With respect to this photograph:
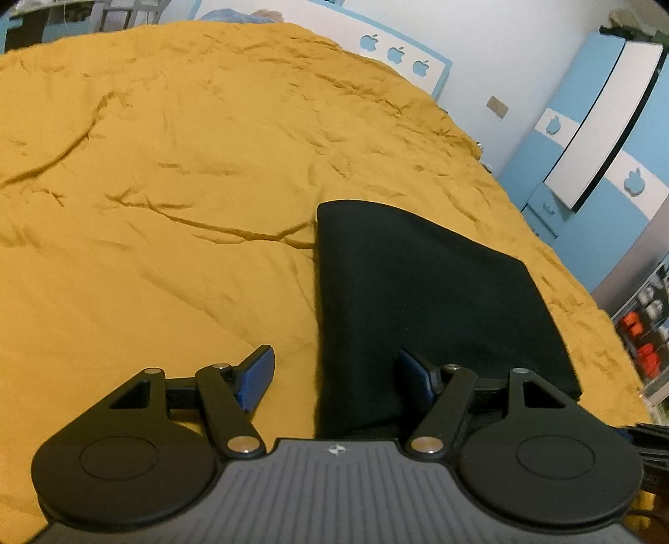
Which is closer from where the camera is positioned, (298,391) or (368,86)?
(298,391)

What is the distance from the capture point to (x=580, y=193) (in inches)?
50.83

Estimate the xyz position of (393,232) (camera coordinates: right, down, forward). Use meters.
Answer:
(0.043, -0.037, 0.231)

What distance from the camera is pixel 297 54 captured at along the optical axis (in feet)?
3.351

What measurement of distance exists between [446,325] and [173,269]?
0.170 meters

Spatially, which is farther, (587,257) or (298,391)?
(587,257)

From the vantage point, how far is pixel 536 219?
163.4 centimetres

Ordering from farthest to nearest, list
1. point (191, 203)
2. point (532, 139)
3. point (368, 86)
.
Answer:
point (532, 139) > point (368, 86) > point (191, 203)

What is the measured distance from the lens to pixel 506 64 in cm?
145.8

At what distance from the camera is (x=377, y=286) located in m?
0.186

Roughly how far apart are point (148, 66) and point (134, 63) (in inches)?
1.46

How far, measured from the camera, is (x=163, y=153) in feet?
0.831

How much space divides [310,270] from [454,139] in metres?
1.247

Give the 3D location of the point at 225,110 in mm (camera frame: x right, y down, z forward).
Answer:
(-162, -252, 395)

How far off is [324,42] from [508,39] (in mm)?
1262

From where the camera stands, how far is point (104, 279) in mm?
144

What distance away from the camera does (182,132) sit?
0.297 meters

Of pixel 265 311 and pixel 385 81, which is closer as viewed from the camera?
pixel 265 311

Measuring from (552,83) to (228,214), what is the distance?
2.468m

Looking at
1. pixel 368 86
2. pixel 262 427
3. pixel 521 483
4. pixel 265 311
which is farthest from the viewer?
pixel 368 86

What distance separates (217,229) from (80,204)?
11.3 centimetres

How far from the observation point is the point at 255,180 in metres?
0.282

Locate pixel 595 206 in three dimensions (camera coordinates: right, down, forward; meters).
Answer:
(1.399, -0.402, 1.229)
